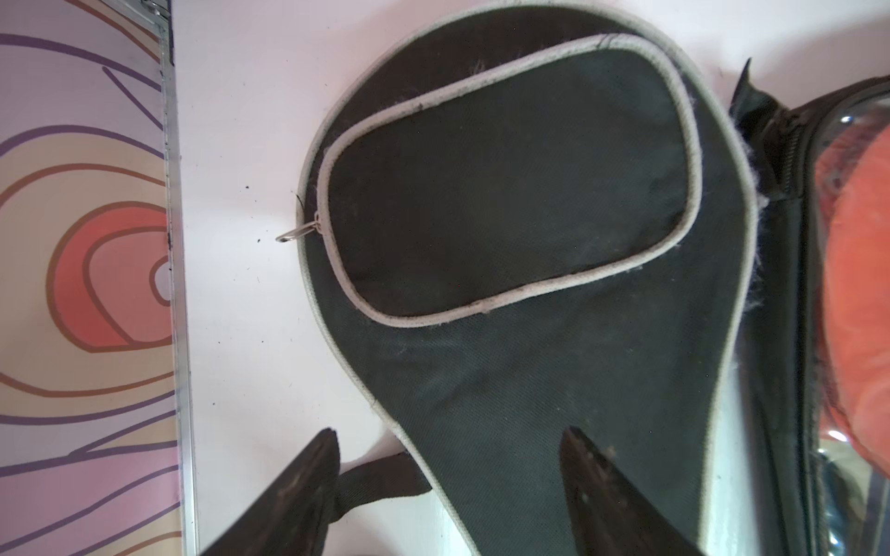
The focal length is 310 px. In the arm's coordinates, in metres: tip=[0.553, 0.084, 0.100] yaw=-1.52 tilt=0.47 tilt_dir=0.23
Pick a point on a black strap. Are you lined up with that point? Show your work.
Black strap: pixel (387, 477)
Where the gripper would land: (455, 391)
Offset right in the picture ≈ -0.043 m
Offset up in the picture ≈ -0.063 m
Picture right, in the arm's axes = (cos(yaw), sin(yaw)) = (cos(-1.52), sin(-1.52)) = (0.051, -0.999)
Picture up, in the arm's axes = (-sin(yaw), cos(yaw)) = (0.999, 0.051)
Move = offset right × picture right + offset up × picture up = -0.043 × (0.051, -0.999) + (-0.063) × (0.999, 0.051) = (-0.065, 0.040) m
New position = tip + move = (0.553, 0.084) + (-0.065, 0.040) = (0.488, 0.124) m
Length of the move = √((-0.065)² + 0.040²) = 0.076 m
Lined up (within 0.02 m)? 0.076 ≥ 0.02, so no
